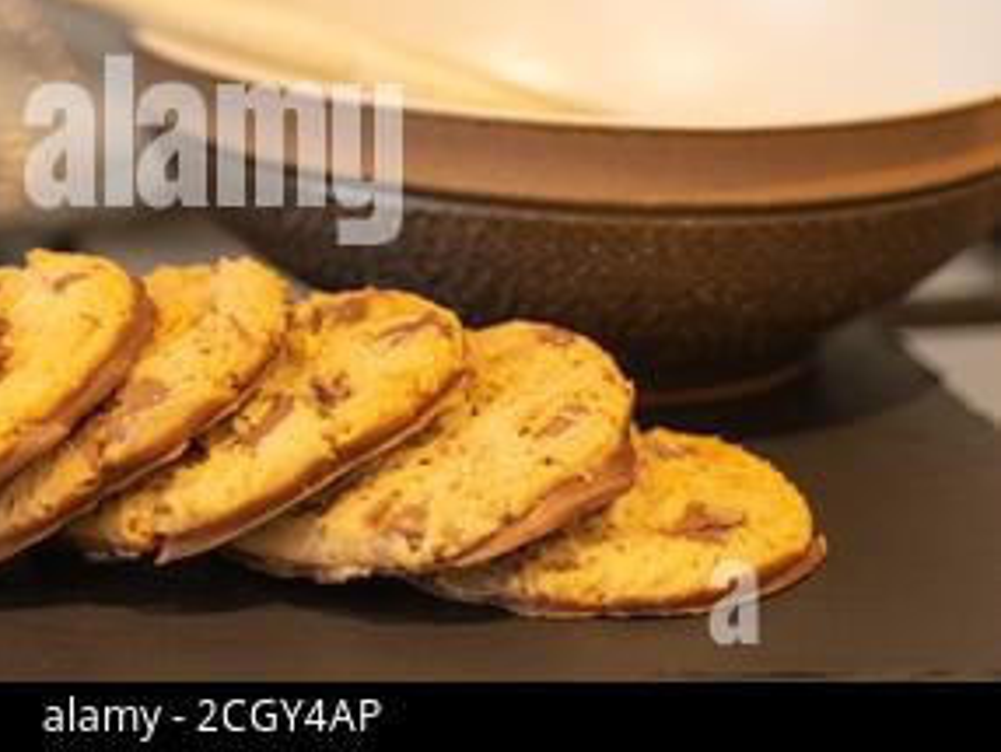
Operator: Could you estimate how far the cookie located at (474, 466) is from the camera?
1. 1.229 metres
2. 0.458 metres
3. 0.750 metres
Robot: 3. 0.750 metres
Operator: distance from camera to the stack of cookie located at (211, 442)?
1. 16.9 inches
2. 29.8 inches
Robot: 2. 29.8 inches
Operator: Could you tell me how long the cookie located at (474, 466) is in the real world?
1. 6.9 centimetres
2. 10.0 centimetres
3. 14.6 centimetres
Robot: 1. 6.9 centimetres
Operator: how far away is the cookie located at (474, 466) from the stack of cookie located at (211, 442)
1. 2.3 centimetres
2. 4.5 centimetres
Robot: 2. 4.5 centimetres
